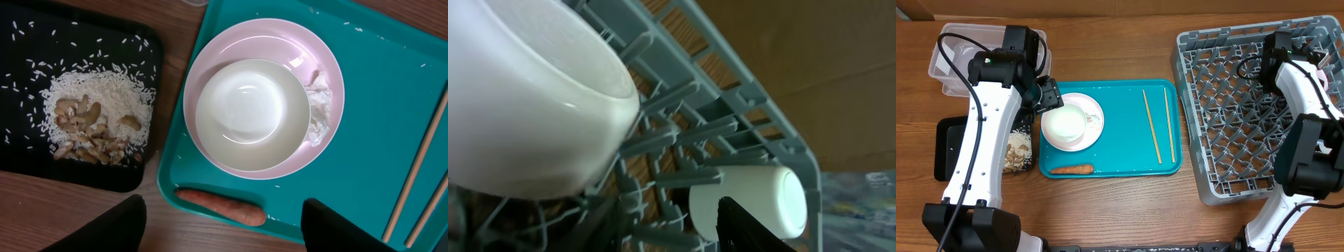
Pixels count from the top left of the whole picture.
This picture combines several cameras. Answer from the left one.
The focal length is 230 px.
Q: How far away from the viewer does the white bowl at (253, 115) sit?
A: 28.0 centimeters
Q: With the gripper opened to 13 centimeters, will the round plate at (214, 56) fit between the fingers? True or false?
A: False
Q: The round plate at (214, 56) is how far from the camera?
A: 25.3 centimeters
Q: Depth reading at the black tray at (29, 161)?
A: 28.4 centimeters
